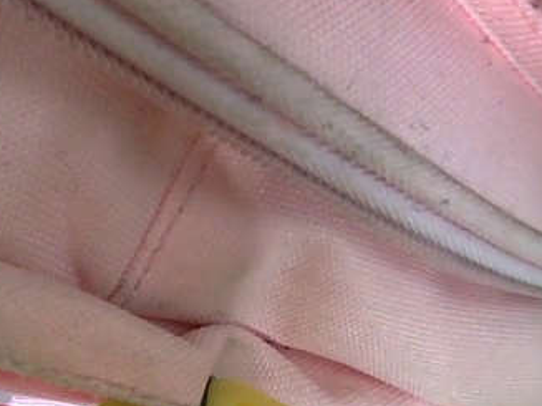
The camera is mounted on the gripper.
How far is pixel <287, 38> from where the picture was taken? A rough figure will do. 0.08 meters
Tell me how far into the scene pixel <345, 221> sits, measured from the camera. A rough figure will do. 0.10 meters
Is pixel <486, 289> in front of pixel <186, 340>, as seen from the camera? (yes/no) No
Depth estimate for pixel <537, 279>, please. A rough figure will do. 0.12 meters
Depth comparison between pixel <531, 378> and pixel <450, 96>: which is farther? Pixel <531, 378>
